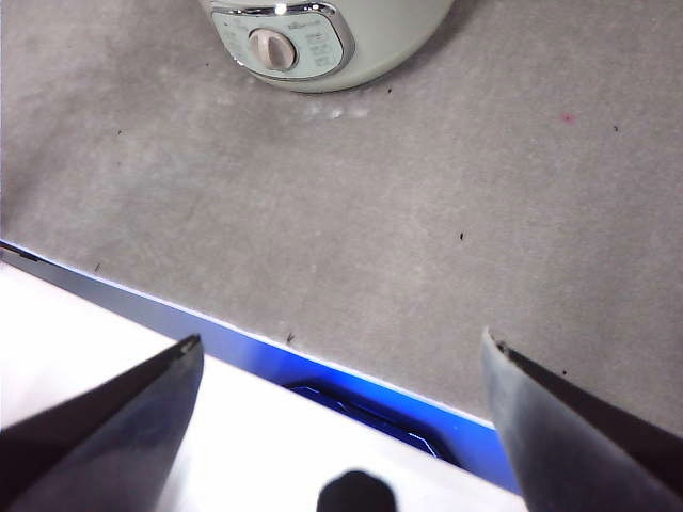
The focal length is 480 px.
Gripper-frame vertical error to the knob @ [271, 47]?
The gripper should go 8.7 centimetres up.
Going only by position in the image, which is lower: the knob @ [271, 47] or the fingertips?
The fingertips are lower in the image.
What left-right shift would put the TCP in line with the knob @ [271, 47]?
About 6.3 centimetres to the left.
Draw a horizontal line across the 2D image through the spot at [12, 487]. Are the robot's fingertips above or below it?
In the 2D image, the robot's fingertips are above the spot at [12, 487].
